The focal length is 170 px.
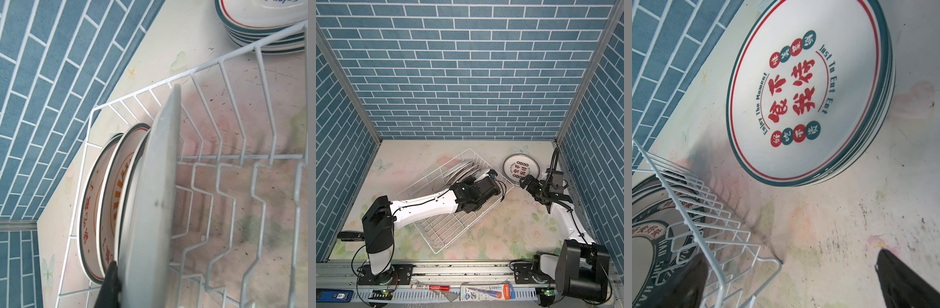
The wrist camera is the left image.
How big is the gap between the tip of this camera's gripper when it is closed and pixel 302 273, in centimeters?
19.2

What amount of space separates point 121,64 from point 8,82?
28.0cm

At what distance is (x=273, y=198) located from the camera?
0.214 meters

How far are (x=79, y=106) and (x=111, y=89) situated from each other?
0.104 meters

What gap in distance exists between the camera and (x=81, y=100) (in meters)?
0.477

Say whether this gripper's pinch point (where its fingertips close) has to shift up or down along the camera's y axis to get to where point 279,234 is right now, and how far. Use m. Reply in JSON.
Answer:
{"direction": "down", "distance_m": 0.022}

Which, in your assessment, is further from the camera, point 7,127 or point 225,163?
point 7,127

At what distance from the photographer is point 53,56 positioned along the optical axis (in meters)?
0.381

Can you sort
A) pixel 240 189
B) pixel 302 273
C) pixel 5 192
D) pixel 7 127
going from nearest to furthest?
pixel 302 273 < pixel 240 189 < pixel 7 127 < pixel 5 192

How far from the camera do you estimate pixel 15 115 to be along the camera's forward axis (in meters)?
0.402

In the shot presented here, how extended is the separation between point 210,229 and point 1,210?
716 millimetres

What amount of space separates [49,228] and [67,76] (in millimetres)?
474

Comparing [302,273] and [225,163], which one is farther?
[225,163]

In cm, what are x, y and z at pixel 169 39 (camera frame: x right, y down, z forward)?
(2.5, -21.4, 38.0)

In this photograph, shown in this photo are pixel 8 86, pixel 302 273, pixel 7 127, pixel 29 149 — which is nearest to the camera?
pixel 302 273

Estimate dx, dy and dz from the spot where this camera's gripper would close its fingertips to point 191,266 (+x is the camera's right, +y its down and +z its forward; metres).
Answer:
(0.068, 0.088, 0.154)

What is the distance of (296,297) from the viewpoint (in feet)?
0.599

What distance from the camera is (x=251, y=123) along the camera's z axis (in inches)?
9.74

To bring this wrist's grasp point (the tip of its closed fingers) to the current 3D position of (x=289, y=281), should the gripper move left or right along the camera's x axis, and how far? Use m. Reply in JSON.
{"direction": "right", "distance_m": 0.149}

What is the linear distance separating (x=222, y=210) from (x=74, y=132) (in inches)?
18.39

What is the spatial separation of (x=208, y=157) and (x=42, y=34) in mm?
405

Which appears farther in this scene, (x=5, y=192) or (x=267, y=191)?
(x=5, y=192)

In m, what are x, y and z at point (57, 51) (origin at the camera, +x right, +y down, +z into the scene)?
(-0.224, -0.218, 0.382)

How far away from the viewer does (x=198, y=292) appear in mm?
228

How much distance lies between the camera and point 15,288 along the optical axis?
47.8cm

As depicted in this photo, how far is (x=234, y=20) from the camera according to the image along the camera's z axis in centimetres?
23.6

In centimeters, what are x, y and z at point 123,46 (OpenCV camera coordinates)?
(-8.4, -25.6, 45.9)
